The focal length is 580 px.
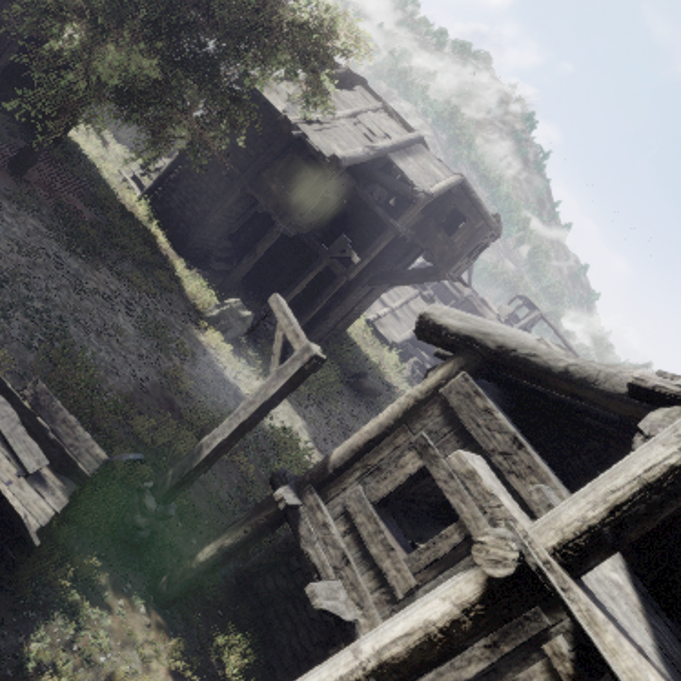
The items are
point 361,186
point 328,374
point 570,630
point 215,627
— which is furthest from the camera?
point 328,374

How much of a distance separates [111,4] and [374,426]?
9.38m

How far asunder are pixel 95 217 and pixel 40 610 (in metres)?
13.5

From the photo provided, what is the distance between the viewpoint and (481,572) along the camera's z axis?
456 cm

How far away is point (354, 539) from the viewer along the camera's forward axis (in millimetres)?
7952

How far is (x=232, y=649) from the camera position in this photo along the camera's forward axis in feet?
31.5

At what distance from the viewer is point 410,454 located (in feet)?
25.5

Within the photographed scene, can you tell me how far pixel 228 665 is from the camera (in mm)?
9412

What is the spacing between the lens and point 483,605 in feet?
14.7

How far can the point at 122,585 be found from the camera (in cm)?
872

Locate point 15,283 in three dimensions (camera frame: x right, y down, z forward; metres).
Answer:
(-6.77, -1.20, 11.37)

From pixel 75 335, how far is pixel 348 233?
1507cm

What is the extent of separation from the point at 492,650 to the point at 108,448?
692 cm

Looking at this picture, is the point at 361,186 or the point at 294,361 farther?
the point at 361,186

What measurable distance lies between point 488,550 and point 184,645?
20.8 feet

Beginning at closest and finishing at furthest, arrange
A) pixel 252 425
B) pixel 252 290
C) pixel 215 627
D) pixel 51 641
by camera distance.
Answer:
pixel 51 641 → pixel 252 425 → pixel 215 627 → pixel 252 290

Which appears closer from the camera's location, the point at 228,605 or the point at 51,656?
the point at 51,656

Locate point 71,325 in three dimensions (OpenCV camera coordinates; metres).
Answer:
(-5.92, -0.36, 12.25)

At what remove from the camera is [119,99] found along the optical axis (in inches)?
437

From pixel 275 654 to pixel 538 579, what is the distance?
7.48 meters

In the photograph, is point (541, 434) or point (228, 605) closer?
point (541, 434)

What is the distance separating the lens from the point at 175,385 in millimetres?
14236

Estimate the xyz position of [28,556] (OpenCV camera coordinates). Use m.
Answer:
(-4.11, 2.78, 7.59)
